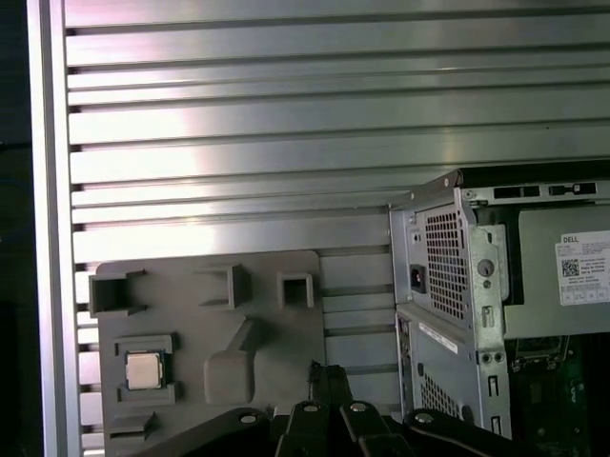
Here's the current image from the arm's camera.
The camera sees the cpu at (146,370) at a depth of 35 centimetres.
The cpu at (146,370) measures 3 centimetres across.
